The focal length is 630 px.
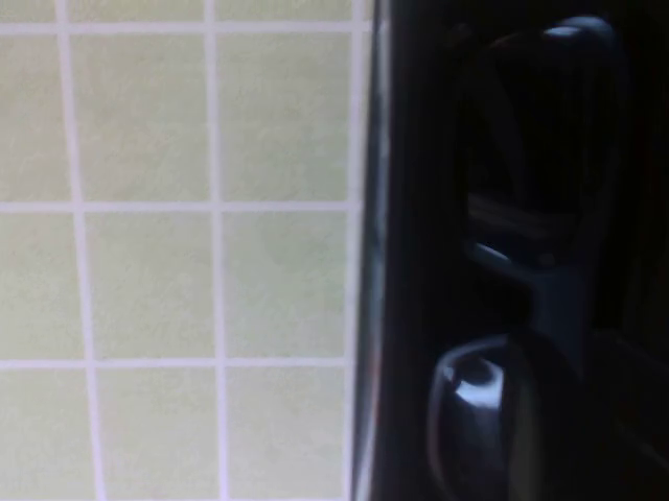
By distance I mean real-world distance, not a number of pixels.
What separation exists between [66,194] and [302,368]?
87 millimetres

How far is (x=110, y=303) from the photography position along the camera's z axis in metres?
0.19

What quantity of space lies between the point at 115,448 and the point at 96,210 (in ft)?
0.25

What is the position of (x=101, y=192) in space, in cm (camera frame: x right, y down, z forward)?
(-6.7, -2.1, 18.4)

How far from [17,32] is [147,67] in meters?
0.04

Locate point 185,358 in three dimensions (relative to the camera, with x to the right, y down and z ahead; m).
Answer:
(-0.045, 0.029, 0.196)

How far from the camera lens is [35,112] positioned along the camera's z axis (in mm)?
179

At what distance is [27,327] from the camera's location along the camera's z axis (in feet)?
0.64

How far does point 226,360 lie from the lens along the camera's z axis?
197 mm

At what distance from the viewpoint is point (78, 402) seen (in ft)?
0.66

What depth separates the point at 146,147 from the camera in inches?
7.14

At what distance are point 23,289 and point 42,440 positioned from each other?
0.05 meters

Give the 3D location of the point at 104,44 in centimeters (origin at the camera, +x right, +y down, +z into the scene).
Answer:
(-6.2, -6.0, 17.5)

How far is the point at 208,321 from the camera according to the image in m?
0.19

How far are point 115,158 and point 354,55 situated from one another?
0.07 metres

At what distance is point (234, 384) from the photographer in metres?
0.20

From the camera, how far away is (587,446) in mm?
66

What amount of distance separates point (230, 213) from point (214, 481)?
8.8cm
